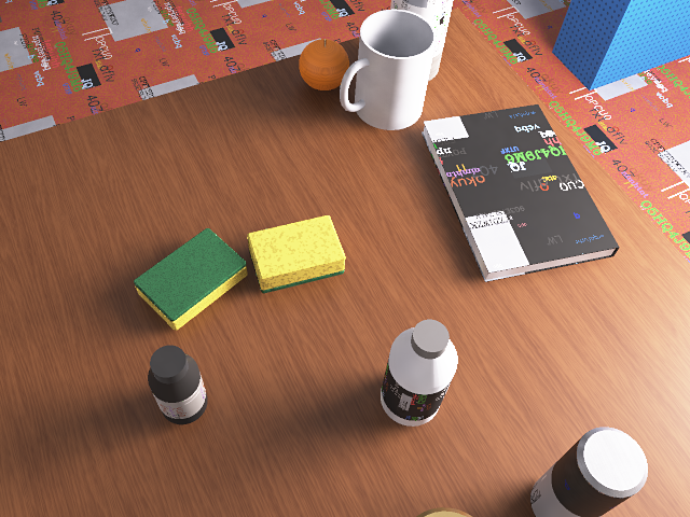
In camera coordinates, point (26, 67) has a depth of 187.6 cm.
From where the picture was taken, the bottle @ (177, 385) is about 58.3 cm away.
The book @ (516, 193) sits 79.3 cm from the camera.
